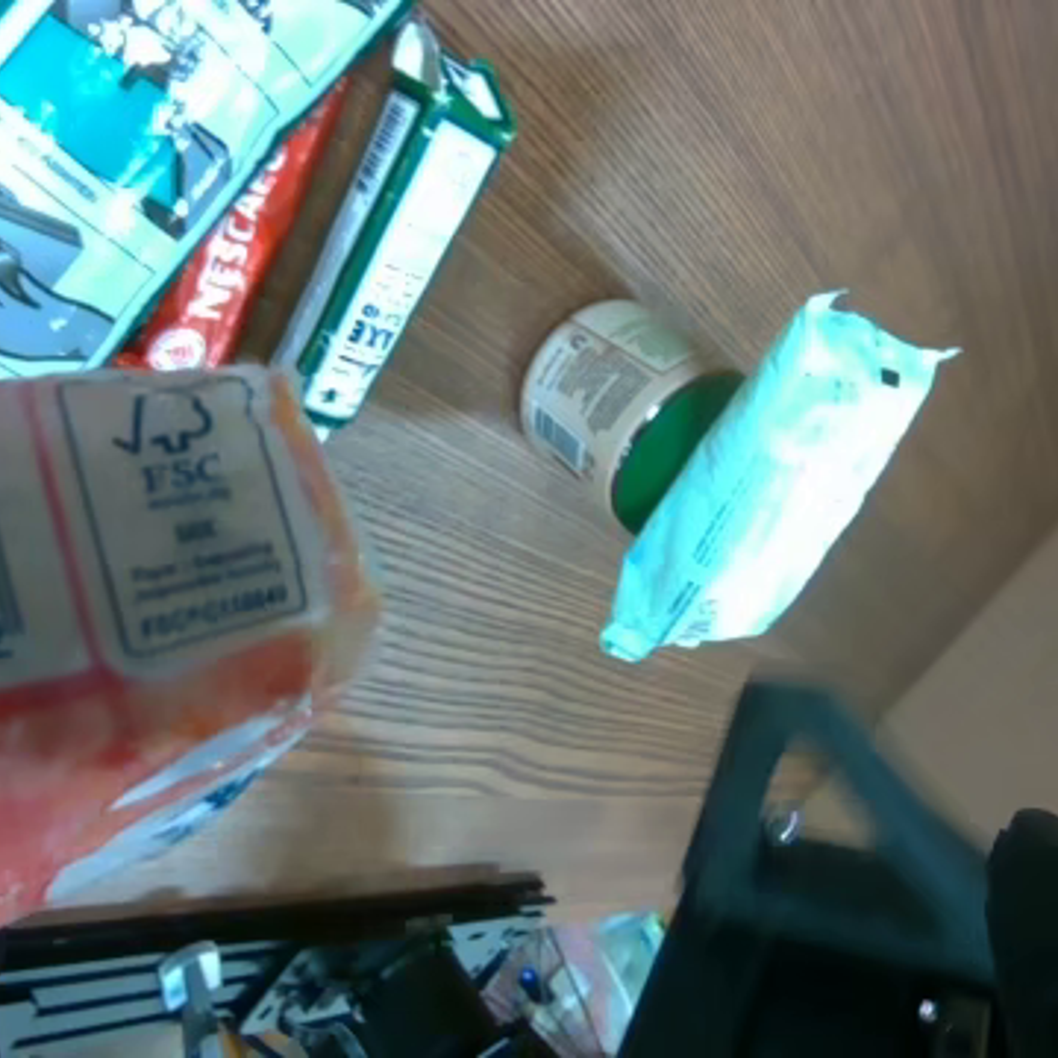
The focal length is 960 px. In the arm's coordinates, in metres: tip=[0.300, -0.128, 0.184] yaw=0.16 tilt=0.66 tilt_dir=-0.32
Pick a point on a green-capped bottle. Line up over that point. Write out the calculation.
Green-capped bottle: pixel (621, 398)
Spot straight below the gripper: (25, 210)
Gap right in the image ≈ 0.155 m
Gap up in the image ≈ -0.091 m
Image right, in the arm's axes = (cos(yaw), sin(yaw)) = (cos(0.16), sin(0.16)) = (0.987, 0.159)
Image up, in the arm's axes = (-sin(yaw), cos(yaw)) = (-0.159, 0.987)
Move = gap right × image right + gap up × image up = 0.155 × (0.987, 0.159) + (-0.091) × (-0.159, 0.987) = (0.167, -0.065) m
Target = tip + move = (0.300, -0.128) + (0.167, -0.065) = (0.467, -0.193) m
Distance to move = √(0.167² + (-0.065)²) = 0.179 m
Lined up before the move (within 0.02 m)? 0.179 ≥ 0.02, so no
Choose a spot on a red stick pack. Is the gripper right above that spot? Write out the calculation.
Red stick pack: pixel (251, 239)
Spot straight below the gripper: (25, 210)
Gap right in the image ≈ 0.049 m
Gap up in the image ≈ -0.020 m
Image right, in the arm's axes = (cos(yaw), sin(yaw)) = (cos(0.16), sin(0.16)) = (0.987, 0.159)
Image up, in the arm's axes = (-sin(yaw), cos(yaw)) = (-0.159, 0.987)
Move = gap right × image right + gap up × image up = 0.049 × (0.987, 0.159) + (-0.020) × (-0.159, 0.987) = (0.052, -0.012) m
Target = tip + move = (0.300, -0.128) + (0.052, -0.012) = (0.352, -0.140) m
Distance to move = √(0.052² + (-0.012)²) = 0.053 m
Lined up (within 0.02 m)? 0.053 ≥ 0.02, so no
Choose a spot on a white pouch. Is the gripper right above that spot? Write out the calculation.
White pouch: pixel (780, 468)
Spot straight below the gripper: (25, 210)
Gap right in the image ≈ 0.161 m
Gap up in the image ≈ -0.082 m
Image right, in the arm's axes = (cos(yaw), sin(yaw)) = (cos(0.16), sin(0.16)) = (0.987, 0.159)
Image up, in the arm's axes = (-sin(yaw), cos(yaw)) = (-0.159, 0.987)
Move = gap right × image right + gap up × image up = 0.161 × (0.987, 0.159) + (-0.082) × (-0.159, 0.987) = (0.172, -0.055) m
Target = tip + move = (0.300, -0.128) + (0.172, -0.055) = (0.472, -0.183) m
Distance to move = √(0.172² + (-0.055)²) = 0.181 m
Lined up (within 0.02 m)? 0.181 ≥ 0.02, so no
